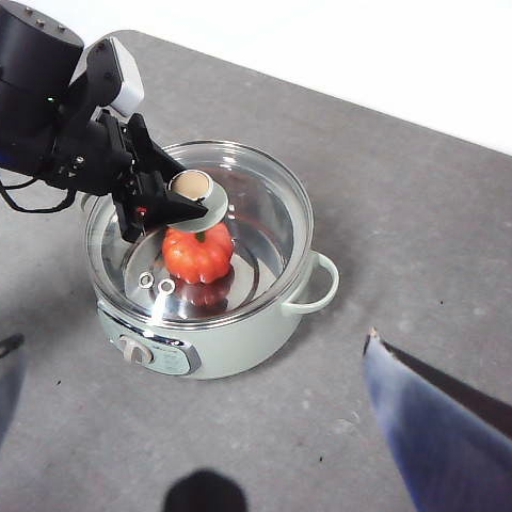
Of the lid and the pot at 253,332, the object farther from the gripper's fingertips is the lid.
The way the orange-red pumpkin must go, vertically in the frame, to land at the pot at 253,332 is down.
